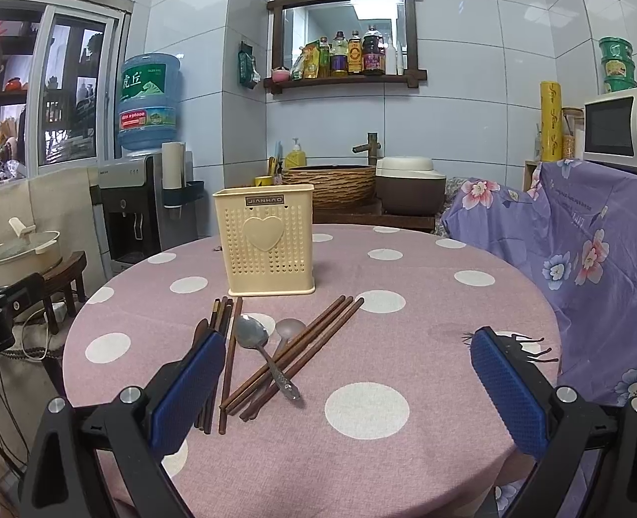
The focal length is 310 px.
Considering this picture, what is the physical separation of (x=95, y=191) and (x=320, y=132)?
3.510 ft

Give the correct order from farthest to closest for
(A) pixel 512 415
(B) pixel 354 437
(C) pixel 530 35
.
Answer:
(C) pixel 530 35
(B) pixel 354 437
(A) pixel 512 415

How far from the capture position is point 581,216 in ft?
2.23

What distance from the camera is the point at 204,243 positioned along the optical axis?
733 millimetres

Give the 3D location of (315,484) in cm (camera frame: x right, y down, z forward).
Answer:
(-0.7, 15.6, 16.9)

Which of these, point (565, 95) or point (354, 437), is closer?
point (354, 437)

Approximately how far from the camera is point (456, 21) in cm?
100.6

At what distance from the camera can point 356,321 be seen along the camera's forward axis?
378 mm

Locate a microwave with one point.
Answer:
(620, 125)

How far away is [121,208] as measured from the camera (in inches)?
39.38

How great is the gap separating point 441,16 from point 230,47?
0.98 m

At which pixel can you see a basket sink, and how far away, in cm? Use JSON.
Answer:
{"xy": [332, 178], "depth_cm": 101.5}

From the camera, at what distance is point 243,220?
16.34 inches

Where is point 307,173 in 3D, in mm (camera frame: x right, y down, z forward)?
(-42, -297, 1032)

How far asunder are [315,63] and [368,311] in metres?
1.24

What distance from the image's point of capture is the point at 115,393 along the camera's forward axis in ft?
0.79

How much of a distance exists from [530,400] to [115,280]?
0.65 m

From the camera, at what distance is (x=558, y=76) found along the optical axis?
93.1 cm

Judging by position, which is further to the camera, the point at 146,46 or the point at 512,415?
the point at 146,46
